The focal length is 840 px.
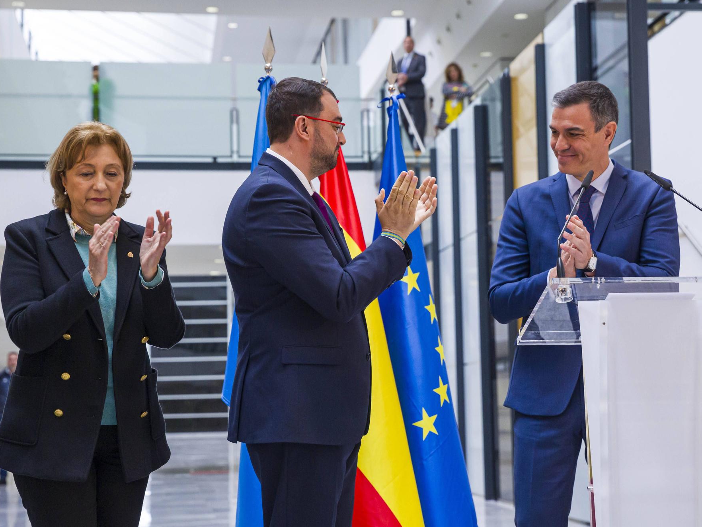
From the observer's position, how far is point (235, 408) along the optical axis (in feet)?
6.74

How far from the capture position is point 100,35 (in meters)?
22.6

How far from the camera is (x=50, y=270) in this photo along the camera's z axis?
2.13 metres

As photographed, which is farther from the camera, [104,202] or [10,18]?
[10,18]

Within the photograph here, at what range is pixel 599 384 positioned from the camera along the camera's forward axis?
1.81 metres

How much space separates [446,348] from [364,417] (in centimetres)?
703

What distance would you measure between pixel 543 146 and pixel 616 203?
13.4ft

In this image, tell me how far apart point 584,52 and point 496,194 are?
84.4 inches

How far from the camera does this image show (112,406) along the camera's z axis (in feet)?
7.03

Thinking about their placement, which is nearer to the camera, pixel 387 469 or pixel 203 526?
pixel 387 469

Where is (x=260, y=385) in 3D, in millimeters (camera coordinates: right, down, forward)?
(-214, 290, 2001)

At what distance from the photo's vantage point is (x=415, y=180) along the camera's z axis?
211 cm

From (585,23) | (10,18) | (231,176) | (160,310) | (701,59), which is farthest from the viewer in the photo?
(10,18)

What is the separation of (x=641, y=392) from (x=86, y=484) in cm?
132

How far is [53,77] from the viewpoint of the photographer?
10.6 metres

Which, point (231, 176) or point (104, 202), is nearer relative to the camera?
point (104, 202)

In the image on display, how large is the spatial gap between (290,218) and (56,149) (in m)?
0.67

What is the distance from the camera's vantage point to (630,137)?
4.92 meters

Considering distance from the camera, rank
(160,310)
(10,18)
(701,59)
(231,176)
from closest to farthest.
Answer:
(160,310)
(701,59)
(231,176)
(10,18)

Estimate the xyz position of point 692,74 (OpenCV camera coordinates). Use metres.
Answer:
(2.76, -1.53, 6.81)

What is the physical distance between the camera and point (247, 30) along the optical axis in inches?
755

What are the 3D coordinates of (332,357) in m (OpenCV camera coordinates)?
(-0.04, 0.22, 2.01)

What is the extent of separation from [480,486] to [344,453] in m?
6.26
